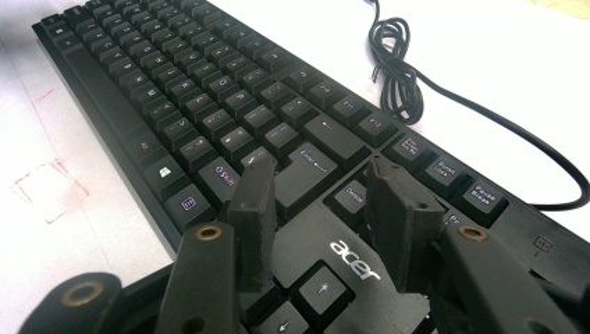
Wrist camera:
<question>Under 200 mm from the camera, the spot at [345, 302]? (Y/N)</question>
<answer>Y</answer>
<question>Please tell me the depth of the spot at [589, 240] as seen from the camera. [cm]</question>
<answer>Close to 14.1 cm.</answer>
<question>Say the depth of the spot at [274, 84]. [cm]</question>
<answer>Looks like 18.3 cm.</answer>
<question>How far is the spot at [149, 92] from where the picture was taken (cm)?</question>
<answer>Roughly 18.6 cm from the viewpoint.</answer>
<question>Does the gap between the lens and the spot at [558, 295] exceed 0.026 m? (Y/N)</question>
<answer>Y</answer>
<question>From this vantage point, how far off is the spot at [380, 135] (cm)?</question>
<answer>15.5 cm.</answer>
